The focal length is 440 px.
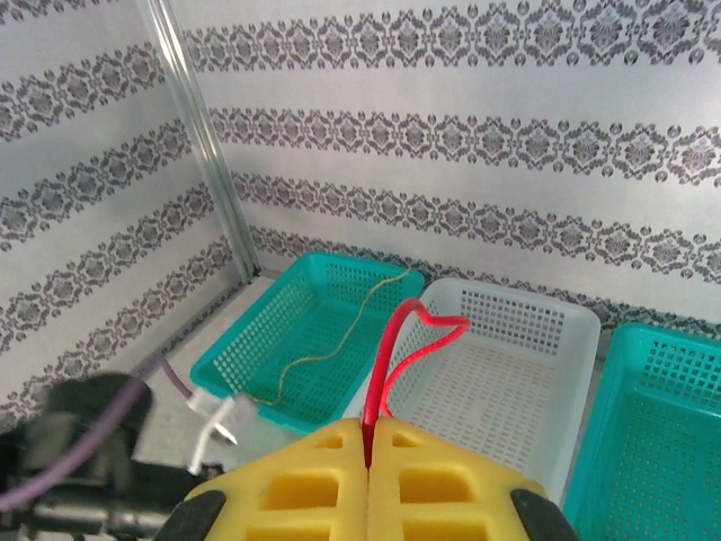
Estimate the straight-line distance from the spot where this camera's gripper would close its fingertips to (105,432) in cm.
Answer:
27.2

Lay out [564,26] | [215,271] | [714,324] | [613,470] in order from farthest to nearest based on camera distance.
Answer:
1. [215,271]
2. [714,324]
3. [613,470]
4. [564,26]

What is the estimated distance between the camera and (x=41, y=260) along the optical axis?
2.277 feet

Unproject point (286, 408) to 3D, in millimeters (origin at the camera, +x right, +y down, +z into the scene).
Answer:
(-120, 216, 717)

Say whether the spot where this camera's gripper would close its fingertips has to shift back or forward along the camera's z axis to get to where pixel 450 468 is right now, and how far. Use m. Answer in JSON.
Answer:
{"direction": "back", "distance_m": 0.023}

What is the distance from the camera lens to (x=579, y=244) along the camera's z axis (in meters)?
0.640

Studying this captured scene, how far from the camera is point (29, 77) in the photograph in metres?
0.628

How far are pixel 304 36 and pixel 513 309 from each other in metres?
0.535

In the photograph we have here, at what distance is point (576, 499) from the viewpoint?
44.9 cm

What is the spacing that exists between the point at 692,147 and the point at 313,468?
0.606 metres

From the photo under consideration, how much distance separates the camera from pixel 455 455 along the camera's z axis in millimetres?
74

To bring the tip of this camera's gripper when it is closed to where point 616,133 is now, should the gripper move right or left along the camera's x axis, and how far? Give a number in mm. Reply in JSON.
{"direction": "right", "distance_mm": 311}

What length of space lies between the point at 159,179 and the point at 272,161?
8.50 inches

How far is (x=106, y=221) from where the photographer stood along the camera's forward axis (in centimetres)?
77.1

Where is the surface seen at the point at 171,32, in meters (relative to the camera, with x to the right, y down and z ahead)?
(-0.332, -0.427, 0.770)

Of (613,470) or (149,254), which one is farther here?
(149,254)

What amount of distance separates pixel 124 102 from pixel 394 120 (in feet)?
1.526

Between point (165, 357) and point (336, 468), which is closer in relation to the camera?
point (336, 468)

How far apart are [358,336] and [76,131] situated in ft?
1.893

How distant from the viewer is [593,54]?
1.639 feet

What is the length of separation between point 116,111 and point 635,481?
0.949m

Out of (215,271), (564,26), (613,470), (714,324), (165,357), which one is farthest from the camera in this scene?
(215,271)

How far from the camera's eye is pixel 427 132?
0.662 metres

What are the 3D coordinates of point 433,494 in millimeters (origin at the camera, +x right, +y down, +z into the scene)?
(12, 36, 72)

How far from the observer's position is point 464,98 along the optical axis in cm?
60.4

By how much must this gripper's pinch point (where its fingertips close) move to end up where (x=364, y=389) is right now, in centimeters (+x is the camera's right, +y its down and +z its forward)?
(0.4, 11.9, 50.7)
